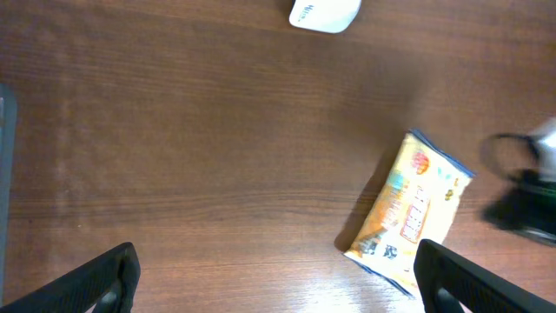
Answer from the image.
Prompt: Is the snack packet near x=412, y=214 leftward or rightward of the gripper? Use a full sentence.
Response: With the gripper as reference, the snack packet near x=412, y=214 sits to the right.

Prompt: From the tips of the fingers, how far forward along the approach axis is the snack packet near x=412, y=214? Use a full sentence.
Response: Along the tool axis, the snack packet near x=412, y=214 sits beyond the tool tip by 27.7 cm.

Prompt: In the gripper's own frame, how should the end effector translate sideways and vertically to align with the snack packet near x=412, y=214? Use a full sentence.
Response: It's 20.5 cm right and 19.5 cm down in the gripper's frame.

